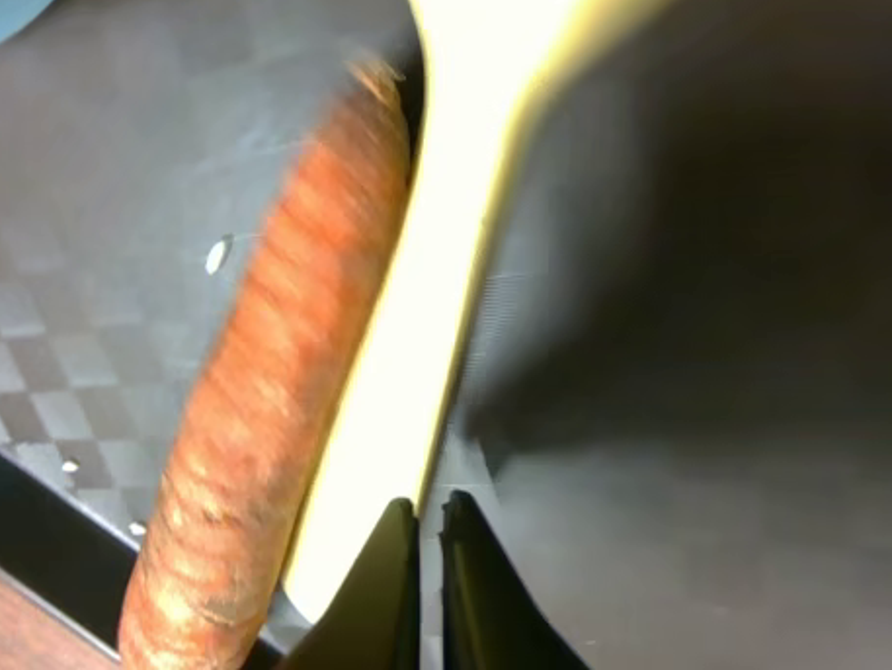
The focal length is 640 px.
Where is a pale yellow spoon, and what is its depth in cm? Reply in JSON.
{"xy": [516, 24], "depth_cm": 7.9}
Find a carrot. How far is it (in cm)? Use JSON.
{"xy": [264, 395], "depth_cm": 9.0}
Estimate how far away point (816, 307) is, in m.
0.084
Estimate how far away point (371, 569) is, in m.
0.070
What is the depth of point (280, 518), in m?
0.100
